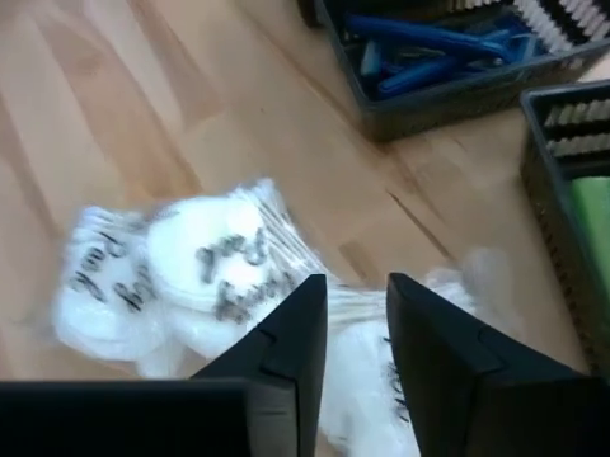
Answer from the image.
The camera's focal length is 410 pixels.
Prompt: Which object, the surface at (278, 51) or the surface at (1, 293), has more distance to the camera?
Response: The farther one is the surface at (278, 51).

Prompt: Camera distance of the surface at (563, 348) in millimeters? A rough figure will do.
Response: Approximately 191 mm.

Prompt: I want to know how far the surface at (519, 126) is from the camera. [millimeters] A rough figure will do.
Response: I'd estimate 246 mm.

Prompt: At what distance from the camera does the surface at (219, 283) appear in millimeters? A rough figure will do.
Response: 189 mm from the camera.

